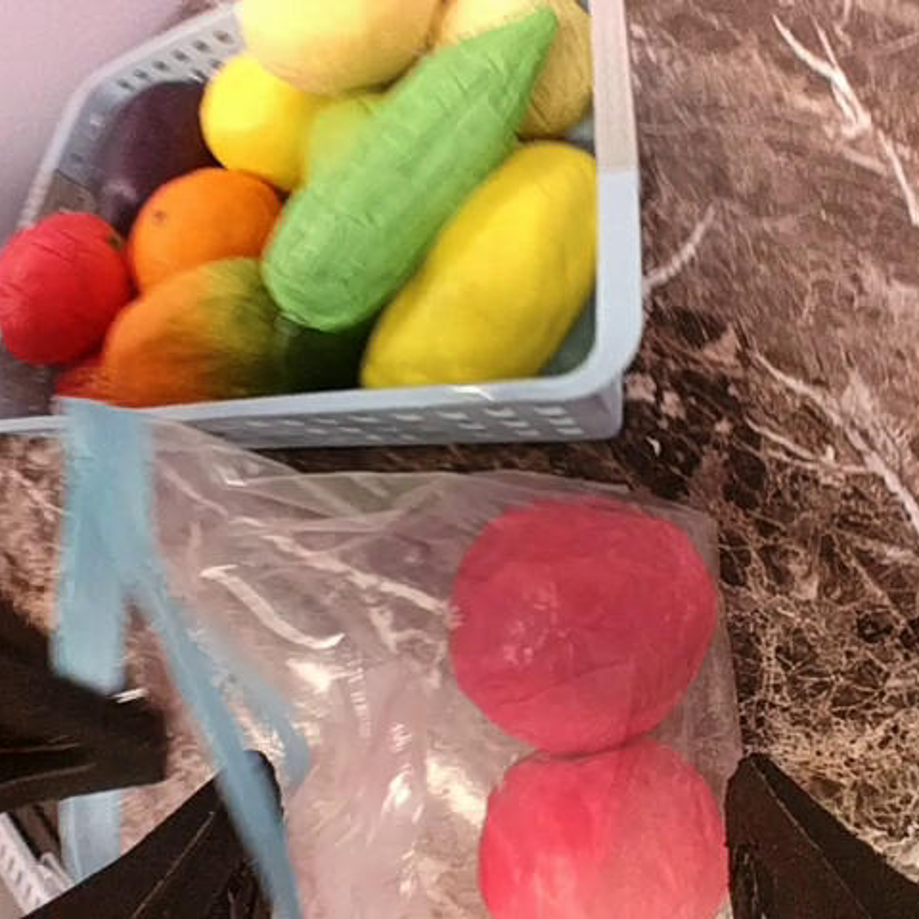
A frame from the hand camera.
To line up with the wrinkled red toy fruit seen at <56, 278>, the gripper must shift left.
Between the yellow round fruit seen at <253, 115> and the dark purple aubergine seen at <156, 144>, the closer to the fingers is the yellow round fruit.
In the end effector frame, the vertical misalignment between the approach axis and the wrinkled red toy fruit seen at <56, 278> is 6 centimetres up.
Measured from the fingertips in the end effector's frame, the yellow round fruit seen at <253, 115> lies 11 centimetres left, 12 centimetres up and 22 centimetres forward.
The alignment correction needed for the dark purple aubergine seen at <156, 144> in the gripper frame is 17 centimetres left and 11 centimetres up.
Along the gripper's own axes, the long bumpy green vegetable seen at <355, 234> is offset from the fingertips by 4 centimetres left, 7 centimetres up and 13 centimetres forward.
